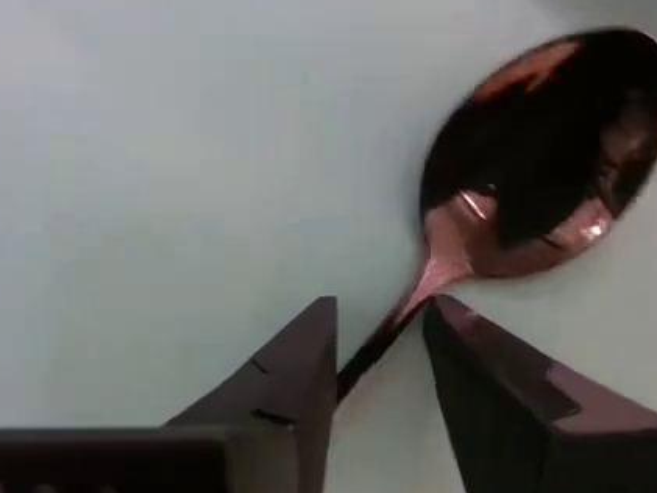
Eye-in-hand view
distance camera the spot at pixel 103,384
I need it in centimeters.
11 centimeters

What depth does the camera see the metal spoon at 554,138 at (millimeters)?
96 millimeters

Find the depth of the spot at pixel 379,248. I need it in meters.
0.11 meters

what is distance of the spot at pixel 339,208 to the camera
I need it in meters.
0.11 meters

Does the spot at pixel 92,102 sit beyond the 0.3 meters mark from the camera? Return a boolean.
False

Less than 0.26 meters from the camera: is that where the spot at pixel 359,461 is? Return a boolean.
True

